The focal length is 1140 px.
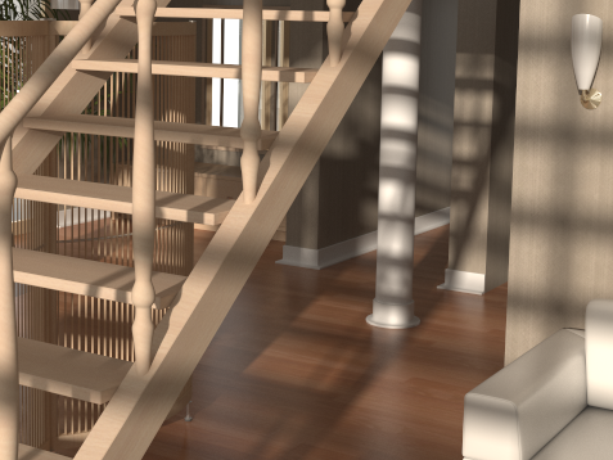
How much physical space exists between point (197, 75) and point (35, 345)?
93 centimetres

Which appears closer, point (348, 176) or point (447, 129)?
point (348, 176)

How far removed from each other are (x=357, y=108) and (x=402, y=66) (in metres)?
1.88

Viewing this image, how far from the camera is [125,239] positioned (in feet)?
27.6

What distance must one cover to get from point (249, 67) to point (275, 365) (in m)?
2.92

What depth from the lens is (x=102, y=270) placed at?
9.75 ft

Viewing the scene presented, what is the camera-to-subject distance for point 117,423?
254cm

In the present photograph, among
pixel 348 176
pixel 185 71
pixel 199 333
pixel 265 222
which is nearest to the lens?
pixel 199 333

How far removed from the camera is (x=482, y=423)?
3420 mm

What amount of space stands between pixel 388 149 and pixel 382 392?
149 centimetres

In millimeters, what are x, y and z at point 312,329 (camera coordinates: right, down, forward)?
(35, 531, 6176)

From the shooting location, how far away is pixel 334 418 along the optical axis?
4.86 meters

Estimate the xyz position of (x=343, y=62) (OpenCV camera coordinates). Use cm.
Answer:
(11, -47, 319)

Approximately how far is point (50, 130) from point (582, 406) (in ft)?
6.46

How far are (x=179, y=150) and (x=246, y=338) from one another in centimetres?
180

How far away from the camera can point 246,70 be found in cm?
283

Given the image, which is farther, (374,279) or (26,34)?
(374,279)

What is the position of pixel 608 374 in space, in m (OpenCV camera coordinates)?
(1.01, 0.48, 3.84)

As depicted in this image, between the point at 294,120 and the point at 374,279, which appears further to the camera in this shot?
the point at 374,279

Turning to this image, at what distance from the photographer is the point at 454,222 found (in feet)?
23.2

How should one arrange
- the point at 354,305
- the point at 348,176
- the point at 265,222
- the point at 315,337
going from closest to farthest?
the point at 265,222 < the point at 315,337 < the point at 354,305 < the point at 348,176

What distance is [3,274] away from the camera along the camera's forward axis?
2198mm

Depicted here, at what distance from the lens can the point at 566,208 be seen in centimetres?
434
